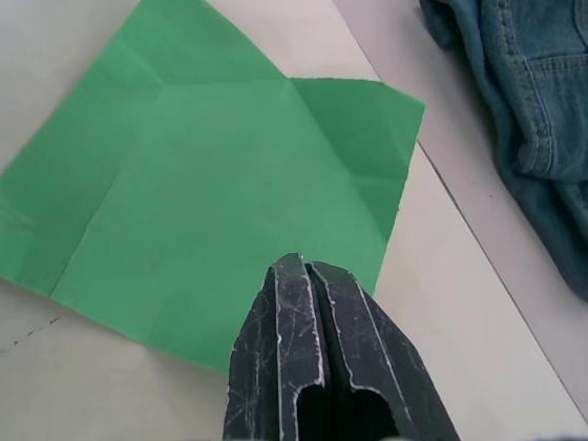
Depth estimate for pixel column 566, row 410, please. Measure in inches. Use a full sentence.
The depth of pixel column 566, row 410 is 9.5 inches.

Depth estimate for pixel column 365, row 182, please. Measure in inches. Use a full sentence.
The depth of pixel column 365, row 182 is 8.2 inches.

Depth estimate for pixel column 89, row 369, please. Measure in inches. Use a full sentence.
The depth of pixel column 89, row 369 is 5.1 inches.

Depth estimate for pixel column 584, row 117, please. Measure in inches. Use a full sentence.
The depth of pixel column 584, row 117 is 11.1 inches.

